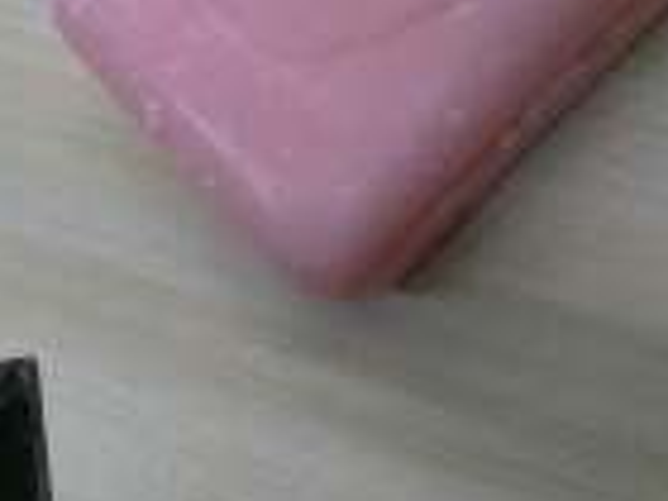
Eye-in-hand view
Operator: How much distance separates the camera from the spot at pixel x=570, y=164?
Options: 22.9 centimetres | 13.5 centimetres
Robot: 13.5 centimetres
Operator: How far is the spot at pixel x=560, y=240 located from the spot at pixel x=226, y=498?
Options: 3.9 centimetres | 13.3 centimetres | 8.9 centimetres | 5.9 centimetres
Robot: 5.9 centimetres
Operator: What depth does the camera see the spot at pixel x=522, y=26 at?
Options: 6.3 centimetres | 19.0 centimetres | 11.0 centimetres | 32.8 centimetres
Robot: 11.0 centimetres
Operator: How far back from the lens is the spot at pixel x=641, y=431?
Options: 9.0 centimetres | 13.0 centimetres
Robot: 13.0 centimetres
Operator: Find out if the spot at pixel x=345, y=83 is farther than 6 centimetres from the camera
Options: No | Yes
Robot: Yes
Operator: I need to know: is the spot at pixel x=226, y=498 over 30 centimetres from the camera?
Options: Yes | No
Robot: No
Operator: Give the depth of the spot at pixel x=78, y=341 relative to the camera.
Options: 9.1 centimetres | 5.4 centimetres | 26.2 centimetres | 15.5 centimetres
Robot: 15.5 centimetres
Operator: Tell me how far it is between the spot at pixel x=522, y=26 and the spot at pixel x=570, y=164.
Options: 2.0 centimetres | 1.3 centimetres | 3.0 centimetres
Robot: 3.0 centimetres
